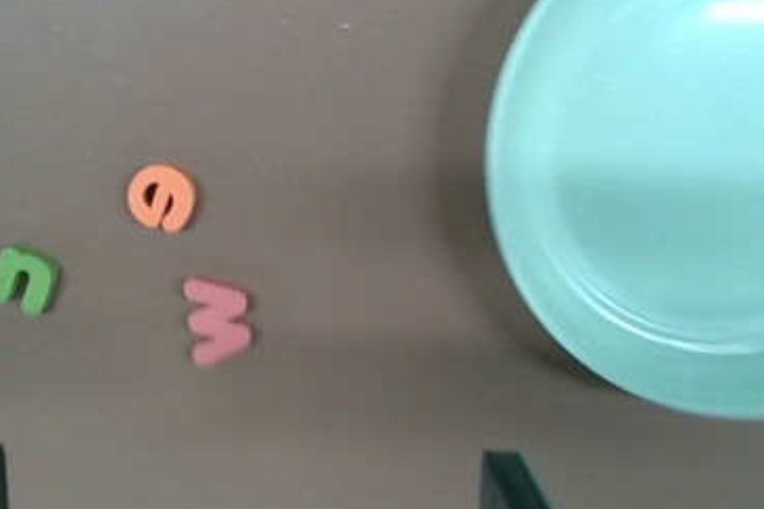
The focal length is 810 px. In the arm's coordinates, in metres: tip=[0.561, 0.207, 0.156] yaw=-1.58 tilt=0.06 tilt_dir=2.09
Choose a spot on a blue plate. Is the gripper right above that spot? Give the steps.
Blue plate: pixel (727, 151)
Spot straight below the gripper: (293, 266)
Gap right in the image: about 0.166 m
Gap up in the image: about 0.048 m
Image right, in the arm's axes = (cos(yaw), sin(yaw)) = (cos(-1.58), sin(-1.58)) = (-0.009, -1.000)
Image up, in the arm's axes = (-sin(yaw), cos(yaw)) = (1.000, -0.009)
Move = gap right * image right + gap up * image up = 0.166 * (-0.009, -1.000) + 0.048 * (1.000, -0.009) = (0.047, -0.166) m
Goal = tip + move = (0.561, 0.207) + (0.047, -0.166) = (0.608, 0.041) m
Distance to move = sqrt(0.047^2 + (-0.166)^2) = 0.173 m
Lined up (within 0.02 m)? 0.173 >= 0.02, so no
